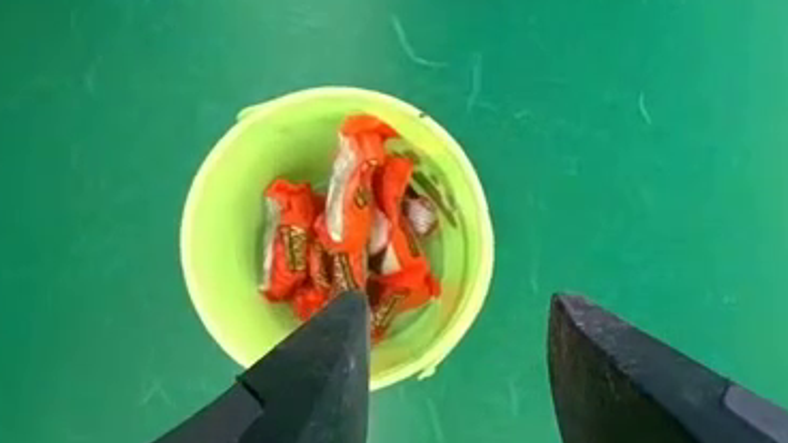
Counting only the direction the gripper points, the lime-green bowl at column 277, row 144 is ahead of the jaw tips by 27 centimetres.
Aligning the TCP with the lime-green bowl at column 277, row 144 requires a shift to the left.
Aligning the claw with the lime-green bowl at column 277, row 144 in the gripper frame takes 8 centimetres left and 4 centimetres down.
